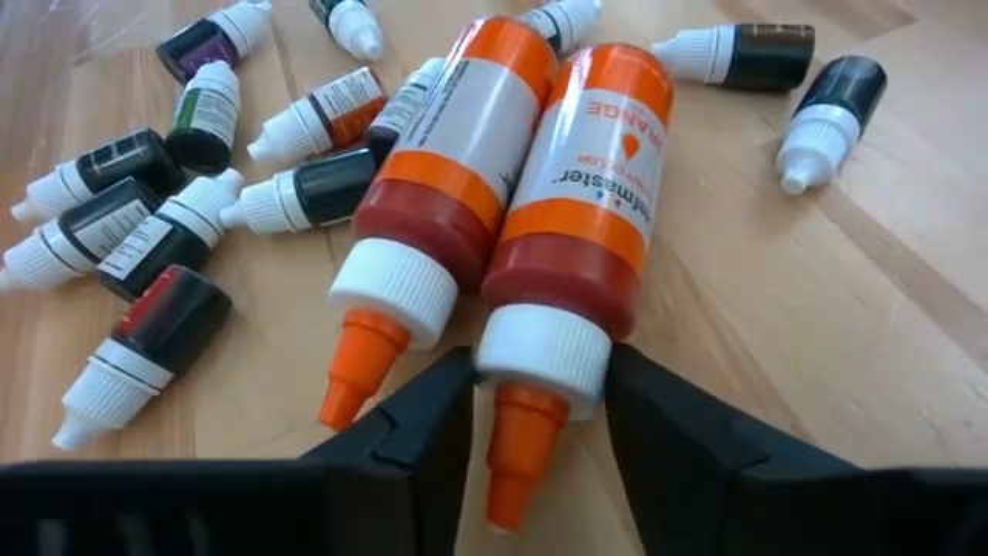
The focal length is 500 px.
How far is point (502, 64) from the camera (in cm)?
13.4
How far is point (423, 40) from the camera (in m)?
0.203
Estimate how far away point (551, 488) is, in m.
0.109
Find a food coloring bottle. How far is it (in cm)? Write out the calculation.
Pixel: (567, 261)
Opposite edges: (489, 271), (638, 303)
Apparent size = sqrt((638 - 489)^2 + (303 - 271)^2) = 152 px
Actual size: about 3.2 cm
Depth = focal length * actual size / apparent size = 500 * 3.2 / 152 = 10.5 cm
